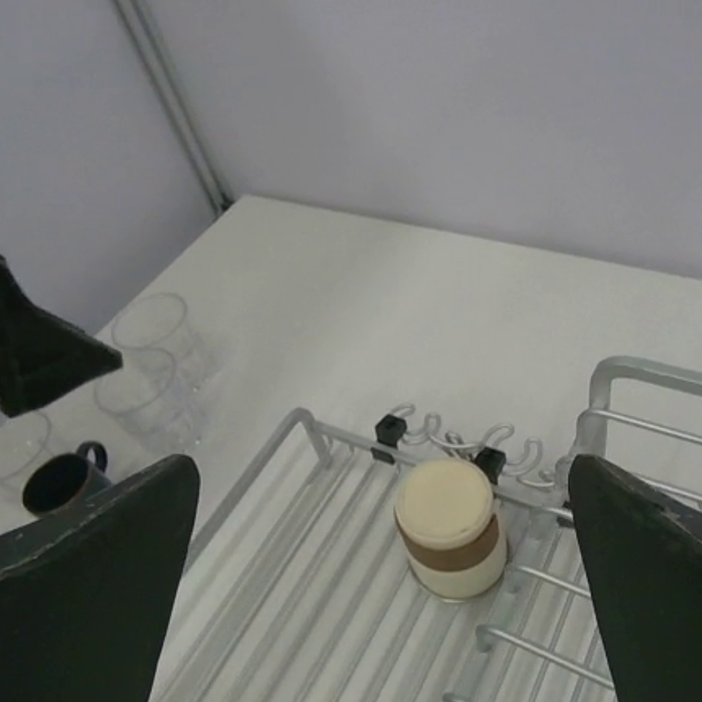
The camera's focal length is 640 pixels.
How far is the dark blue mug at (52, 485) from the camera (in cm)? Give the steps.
Physical size ≈ 7.9 cm
Edge pixels: (23, 500), (106, 459)
Apparent size = √((106 - 23)² + (500 - 459)²) = 93 px
Distance = focal length · physical size / apparent size = 640 · 7.9 / 93 = 54.4 cm
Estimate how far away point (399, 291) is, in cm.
75.9
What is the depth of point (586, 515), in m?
0.136
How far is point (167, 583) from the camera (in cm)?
13.0
